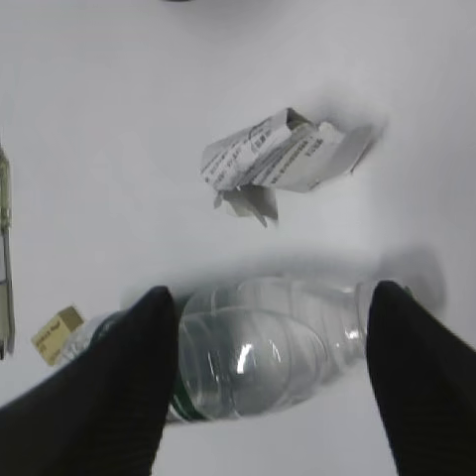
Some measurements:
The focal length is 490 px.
Give the two-axis move, ignoring depth, that centers the gripper on the bottle at [263, 341].
1) left by 0 inches and down by 2 inches
2) left by 0 inches and up by 2 inches
=> 1
